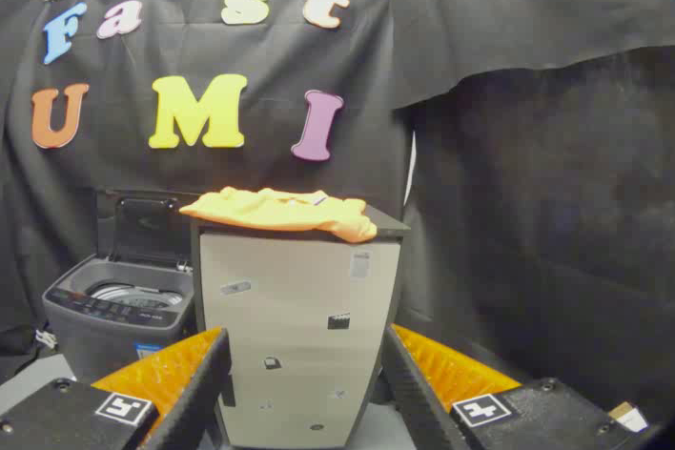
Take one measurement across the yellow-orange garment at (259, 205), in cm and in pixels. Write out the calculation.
Real size ≈ 33.2 cm
Edges: (200, 197), (371, 222)
Apparent size = √((371 - 200)² + (222 - 197)²) = 173 px
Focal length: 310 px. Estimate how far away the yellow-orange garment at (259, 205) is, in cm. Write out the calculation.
Distance from the camera = focal length · real size / apparent size = 310 · 33.2 / 173 = 59.5 cm
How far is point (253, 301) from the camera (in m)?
0.534
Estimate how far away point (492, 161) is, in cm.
73.1
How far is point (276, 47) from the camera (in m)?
1.017
